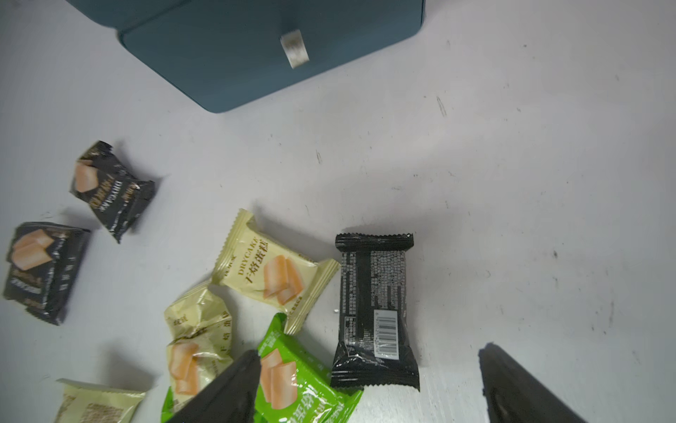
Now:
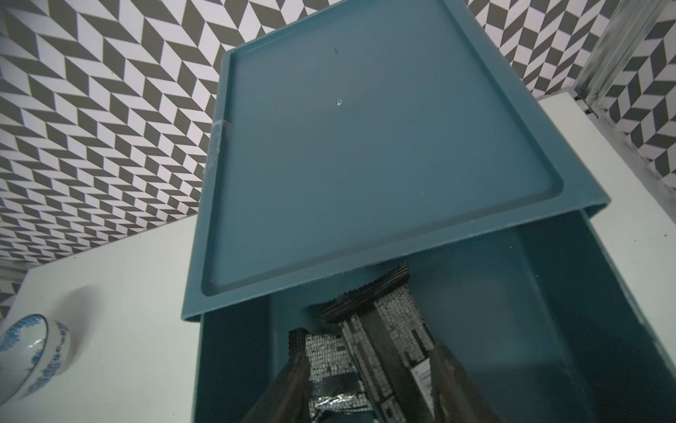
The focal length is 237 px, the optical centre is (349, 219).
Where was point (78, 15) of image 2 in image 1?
out of view
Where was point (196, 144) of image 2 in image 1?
out of view
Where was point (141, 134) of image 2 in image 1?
out of view
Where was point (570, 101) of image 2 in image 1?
out of view
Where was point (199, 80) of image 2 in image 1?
out of view
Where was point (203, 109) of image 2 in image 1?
out of view
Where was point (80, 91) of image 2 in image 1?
out of view
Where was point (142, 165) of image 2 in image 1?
out of view
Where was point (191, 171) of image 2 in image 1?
out of view
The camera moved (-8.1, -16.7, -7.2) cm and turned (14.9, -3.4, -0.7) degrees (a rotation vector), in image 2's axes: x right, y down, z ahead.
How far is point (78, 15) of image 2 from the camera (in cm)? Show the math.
In image 1: out of view, so can't triangulate
Depth by eye ~ 21.3 cm
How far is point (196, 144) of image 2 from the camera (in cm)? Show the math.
In image 1: out of view, so can't triangulate
Depth by eye ~ 34.7 cm
